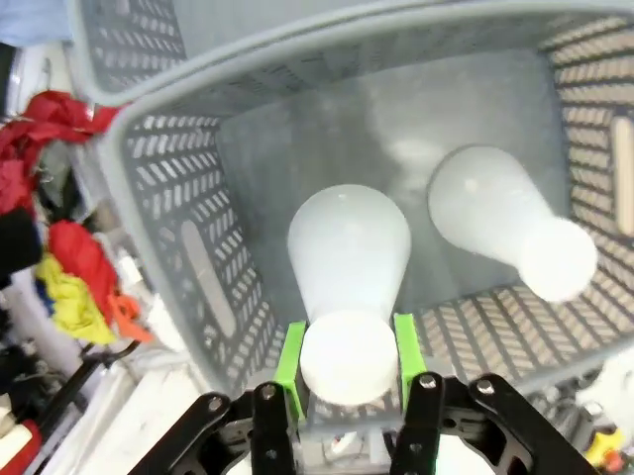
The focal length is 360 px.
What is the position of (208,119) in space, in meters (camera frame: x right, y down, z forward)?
(-0.078, -0.087, 0.234)

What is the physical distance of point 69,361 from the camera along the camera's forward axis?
1585 mm

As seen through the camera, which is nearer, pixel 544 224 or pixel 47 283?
pixel 544 224

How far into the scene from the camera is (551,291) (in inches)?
5.75

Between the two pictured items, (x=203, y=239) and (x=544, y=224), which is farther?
(x=203, y=239)

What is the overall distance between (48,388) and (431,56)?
8.435 feet

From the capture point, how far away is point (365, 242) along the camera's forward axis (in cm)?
18.4

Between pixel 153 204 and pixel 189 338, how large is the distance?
0.08 m

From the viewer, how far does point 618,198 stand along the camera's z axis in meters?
0.19

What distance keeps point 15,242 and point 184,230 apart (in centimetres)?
114.4

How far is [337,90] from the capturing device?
24.9 centimetres

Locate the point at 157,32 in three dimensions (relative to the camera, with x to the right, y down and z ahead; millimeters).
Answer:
(-116, -150, 206)

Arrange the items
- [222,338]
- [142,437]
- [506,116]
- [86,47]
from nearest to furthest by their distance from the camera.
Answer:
[86,47] < [222,338] < [506,116] < [142,437]

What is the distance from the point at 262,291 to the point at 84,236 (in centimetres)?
114.6

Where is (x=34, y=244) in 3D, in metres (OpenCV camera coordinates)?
(-0.990, 0.006, 0.966)

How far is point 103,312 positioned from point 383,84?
4.123 ft

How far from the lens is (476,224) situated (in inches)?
8.32

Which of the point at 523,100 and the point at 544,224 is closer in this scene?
the point at 544,224

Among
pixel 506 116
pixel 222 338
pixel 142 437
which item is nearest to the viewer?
pixel 222 338

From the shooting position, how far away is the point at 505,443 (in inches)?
3.13

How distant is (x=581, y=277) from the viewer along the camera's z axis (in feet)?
0.47

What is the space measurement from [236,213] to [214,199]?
37 mm

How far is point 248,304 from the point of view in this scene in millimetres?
271
